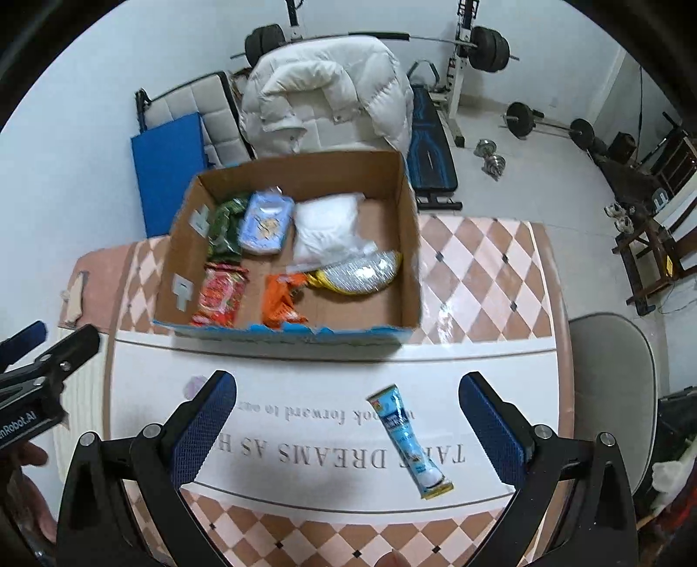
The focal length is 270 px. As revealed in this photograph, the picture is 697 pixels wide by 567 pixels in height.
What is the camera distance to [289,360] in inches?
14.12

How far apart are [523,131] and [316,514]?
215.5cm

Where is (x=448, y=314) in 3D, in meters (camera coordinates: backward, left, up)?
(-0.362, -0.143, -0.027)

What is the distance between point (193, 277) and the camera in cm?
37.3

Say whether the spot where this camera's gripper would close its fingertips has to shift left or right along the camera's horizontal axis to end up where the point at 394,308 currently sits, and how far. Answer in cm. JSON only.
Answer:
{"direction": "right", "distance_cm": 6.5}

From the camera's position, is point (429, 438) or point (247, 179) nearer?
point (429, 438)

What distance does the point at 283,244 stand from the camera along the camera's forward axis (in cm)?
41.3

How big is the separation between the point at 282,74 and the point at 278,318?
72.8 cm

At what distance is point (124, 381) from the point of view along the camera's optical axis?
1.182ft

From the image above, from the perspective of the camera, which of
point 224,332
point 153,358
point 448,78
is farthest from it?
point 448,78

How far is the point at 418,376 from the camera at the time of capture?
0.34 metres

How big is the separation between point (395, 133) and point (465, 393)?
35.62 inches

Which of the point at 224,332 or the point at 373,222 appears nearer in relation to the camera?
the point at 224,332

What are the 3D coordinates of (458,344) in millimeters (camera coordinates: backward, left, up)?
(-347, -154, -68)

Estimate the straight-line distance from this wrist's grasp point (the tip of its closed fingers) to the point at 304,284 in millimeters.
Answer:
232

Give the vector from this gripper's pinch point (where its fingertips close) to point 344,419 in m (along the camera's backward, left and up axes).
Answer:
(-0.198, 0.004, -0.126)

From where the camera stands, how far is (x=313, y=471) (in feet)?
1.00

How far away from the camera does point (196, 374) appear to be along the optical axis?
14.16 inches

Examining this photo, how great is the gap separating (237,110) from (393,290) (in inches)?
33.41

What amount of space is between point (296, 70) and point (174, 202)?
0.58m

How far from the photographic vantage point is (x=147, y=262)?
17.32 inches

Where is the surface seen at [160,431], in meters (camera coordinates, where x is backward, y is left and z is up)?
(-0.060, 0.057, -0.042)

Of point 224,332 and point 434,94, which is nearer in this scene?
point 224,332

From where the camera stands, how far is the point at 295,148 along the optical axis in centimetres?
82.1

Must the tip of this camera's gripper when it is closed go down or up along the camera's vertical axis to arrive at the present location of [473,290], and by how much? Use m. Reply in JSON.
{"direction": "up", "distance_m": 0.043}

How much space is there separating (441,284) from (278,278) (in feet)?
0.75

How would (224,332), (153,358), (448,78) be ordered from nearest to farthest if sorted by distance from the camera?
(224,332) < (153,358) < (448,78)
